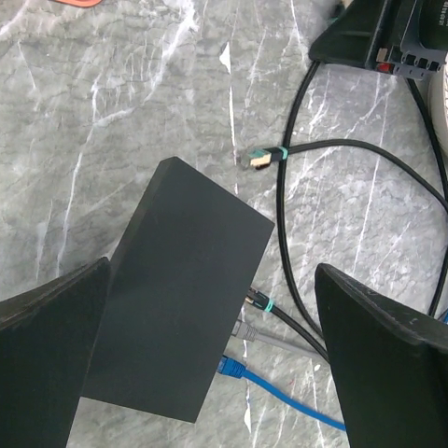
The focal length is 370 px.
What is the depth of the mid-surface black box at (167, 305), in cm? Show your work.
Real size ≈ 15.7 cm
Opposite edges: (127, 406), (216, 184)
Size in the image = √((216 − 127)² + (406 − 184)²) = 239 px
Distance = focal length × real size ÷ size in the image = 370 × 15.7 ÷ 239 = 24.3 cm
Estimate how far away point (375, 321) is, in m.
0.088
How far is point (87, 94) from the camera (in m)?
0.236
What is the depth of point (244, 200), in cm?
30.6
